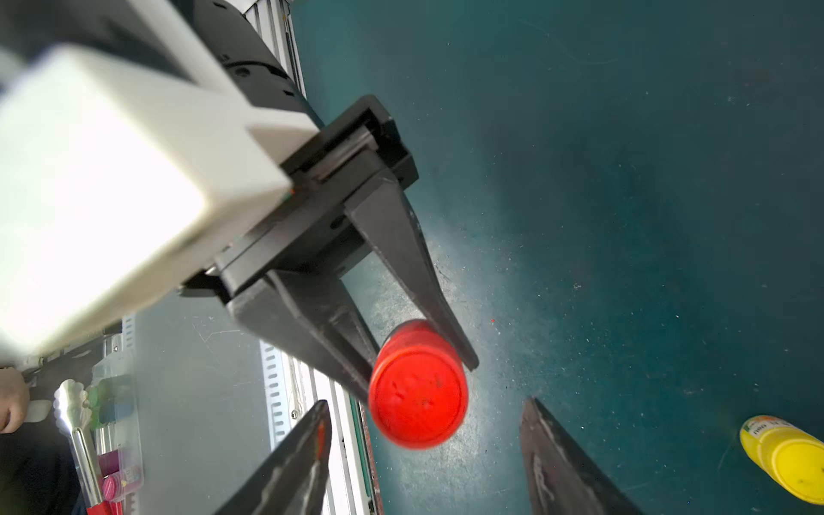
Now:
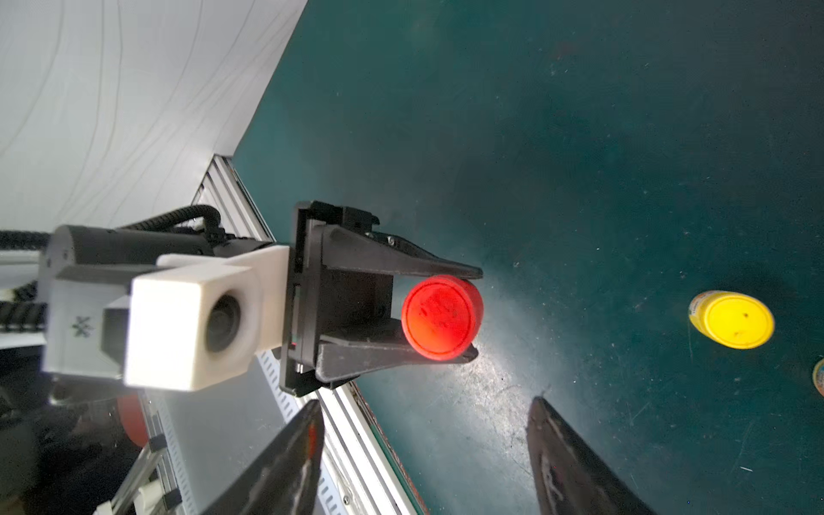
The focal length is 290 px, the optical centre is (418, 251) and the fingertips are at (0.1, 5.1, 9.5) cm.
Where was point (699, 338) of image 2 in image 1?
[739, 455]
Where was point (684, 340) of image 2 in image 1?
[720, 448]
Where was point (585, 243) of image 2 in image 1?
[663, 302]
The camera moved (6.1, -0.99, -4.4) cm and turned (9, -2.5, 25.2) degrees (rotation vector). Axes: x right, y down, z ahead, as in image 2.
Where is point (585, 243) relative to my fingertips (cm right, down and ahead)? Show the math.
Match in image 1: (663, 302)
Lens distortion: small
Corrected for the turn = (663, 302) rotated by (-9, 2.5, -25.2) degrees = (696, 232)
Shift in x = 696 - 585 = 111 px
Pixels from centre = 696 - 418 = 278 px
Depth = (focal length * move right - pixels from centre * move ahead) / shift = (290 * 6.1 - 278 * (-4.4)) / 111 = (1769 - (-1223.2)) / 111 = 2992.2 / 111 = 27.0 cm
Right of the camera = (x - centre x) * depth / focal length = (585 - 418) * 27.0 / 290 = 15.5 cm
Down from the camera = (y - centre y) * depth / focal length = (243 - 251) * 27.0 / 290 = -0.7 cm
Offset = (right, down, depth) - fingertips = (15.5, -0.7, 27.0) - (0.1, 5.1, 9.5) = (15.4, -5.8, 17.5) cm
Between the fingers? no
